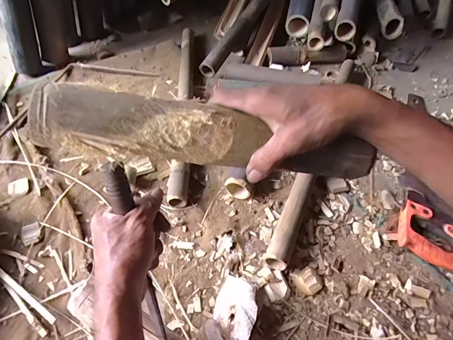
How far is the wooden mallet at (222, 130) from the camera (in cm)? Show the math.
Opposite edges: (27, 110), (375, 160)
Physical size ≈ 36.7 cm
Apparent size = √((375 − 27)² + (160 − 110)²) = 352 px
Focal length ≈ 320 px
Depth = focal length × physical size / apparent size = 320 × 36.7 / 352 = 33.4 cm
